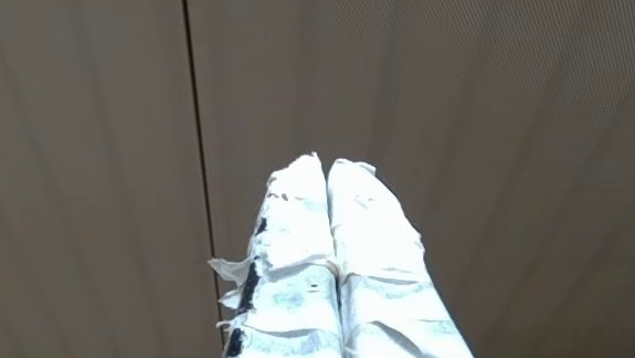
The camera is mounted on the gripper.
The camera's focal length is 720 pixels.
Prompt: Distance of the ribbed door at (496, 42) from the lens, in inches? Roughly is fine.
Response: The distance between the lens and the ribbed door at (496, 42) is 15 inches.

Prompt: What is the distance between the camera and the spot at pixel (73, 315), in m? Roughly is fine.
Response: The distance from the camera to the spot at pixel (73, 315) is 0.59 meters.

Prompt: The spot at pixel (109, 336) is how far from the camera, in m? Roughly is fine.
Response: The spot at pixel (109, 336) sits 0.63 meters from the camera.

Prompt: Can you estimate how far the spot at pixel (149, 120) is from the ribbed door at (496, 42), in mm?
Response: The real-world distance between the ribbed door at (496, 42) and the spot at pixel (149, 120) is approximately 190 millimeters.

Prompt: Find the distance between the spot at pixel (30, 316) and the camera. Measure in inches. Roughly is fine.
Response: Measured from the camera, the spot at pixel (30, 316) is 23 inches away.

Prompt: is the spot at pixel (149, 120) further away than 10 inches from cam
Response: yes

